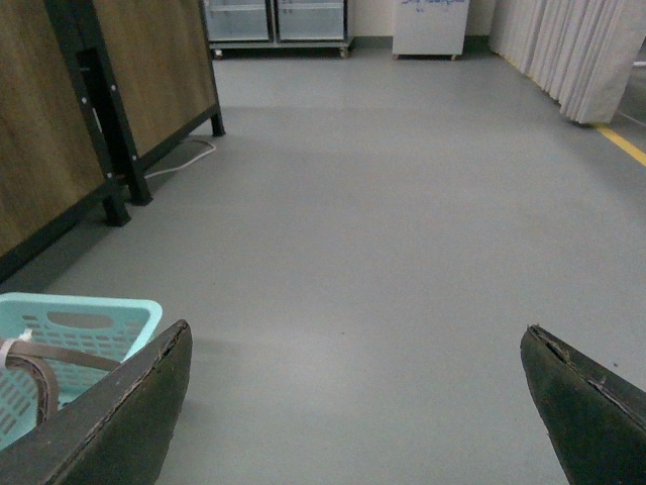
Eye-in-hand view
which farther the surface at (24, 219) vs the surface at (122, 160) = The surface at (122, 160)
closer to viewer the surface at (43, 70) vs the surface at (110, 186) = The surface at (43, 70)
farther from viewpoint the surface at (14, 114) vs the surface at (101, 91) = The surface at (101, 91)
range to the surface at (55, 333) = 635 millimeters
